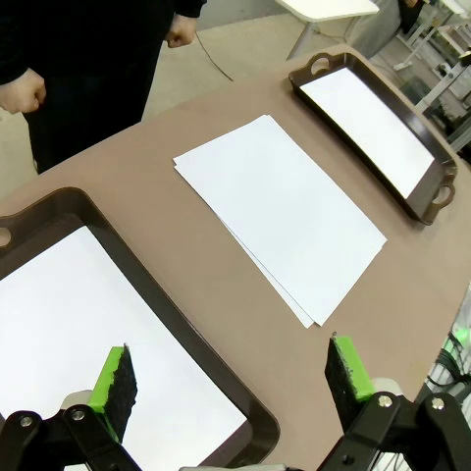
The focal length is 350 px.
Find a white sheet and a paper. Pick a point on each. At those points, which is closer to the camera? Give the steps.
White sheet: pixel (287, 211), depth ≈ 50.9 cm
Paper: pixel (365, 118), depth ≈ 66.1 cm
Comparison: 50.9 < 66.1
Closer: white sheet
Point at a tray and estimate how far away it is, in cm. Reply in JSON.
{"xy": [433, 193], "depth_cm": 63.4}
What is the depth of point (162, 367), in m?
0.370
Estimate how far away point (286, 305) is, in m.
0.448
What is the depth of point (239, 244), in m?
0.465
